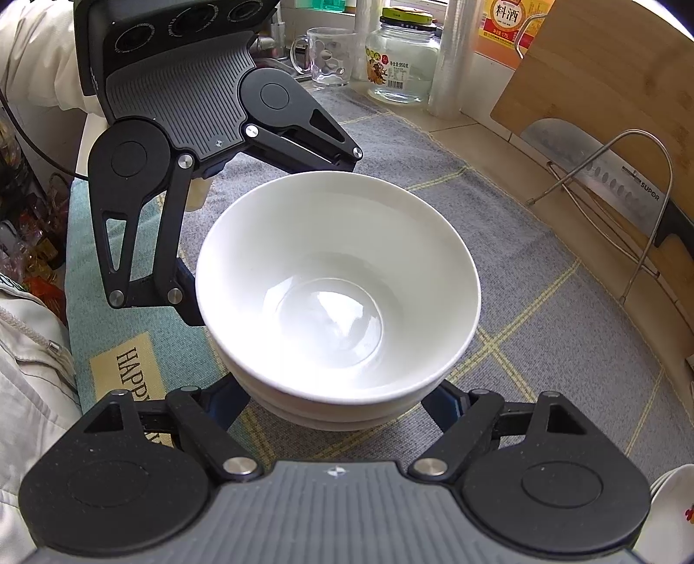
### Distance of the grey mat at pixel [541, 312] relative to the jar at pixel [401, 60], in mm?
approximately 362 millimeters

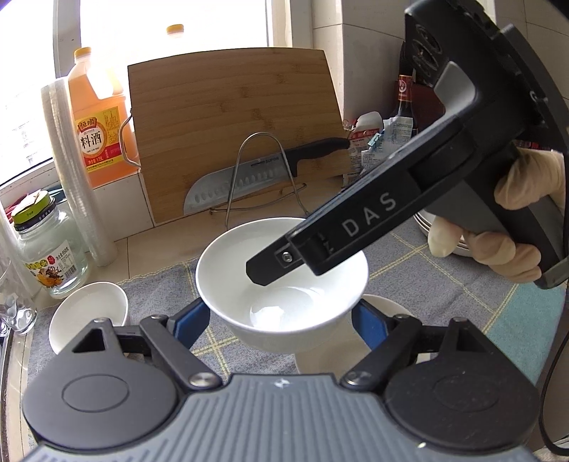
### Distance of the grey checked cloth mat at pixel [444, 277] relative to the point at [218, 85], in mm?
approximately 426 millimeters

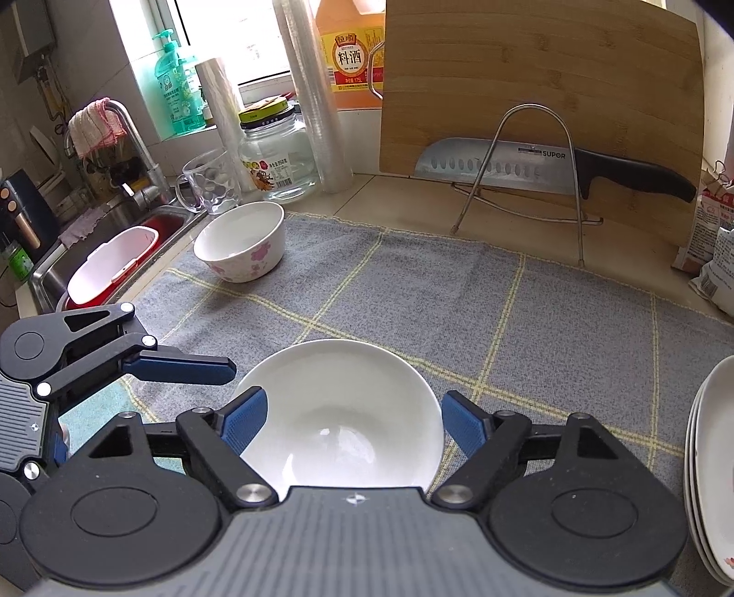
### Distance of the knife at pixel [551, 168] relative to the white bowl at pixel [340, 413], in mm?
approximately 280 millimeters

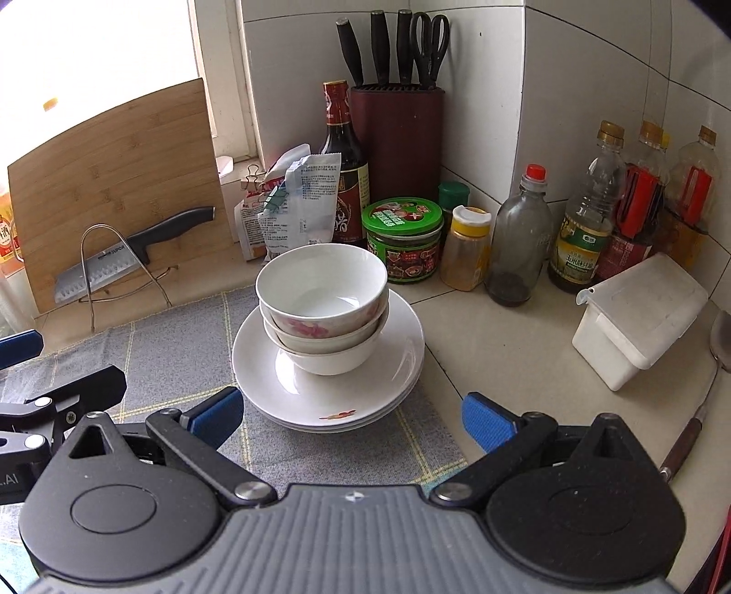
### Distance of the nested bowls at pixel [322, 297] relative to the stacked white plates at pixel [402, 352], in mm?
approximately 90 millimeters

